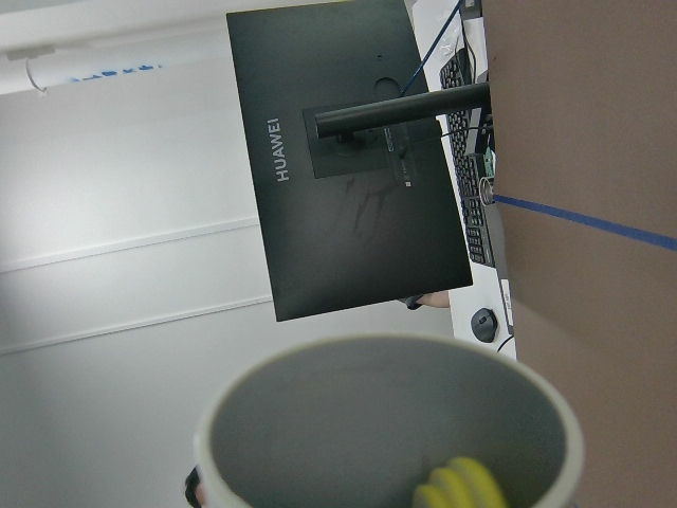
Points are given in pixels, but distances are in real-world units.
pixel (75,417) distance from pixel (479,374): 302 centimeters
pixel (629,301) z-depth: 44 centimeters
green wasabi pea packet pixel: Can't see any green wasabi pea packet
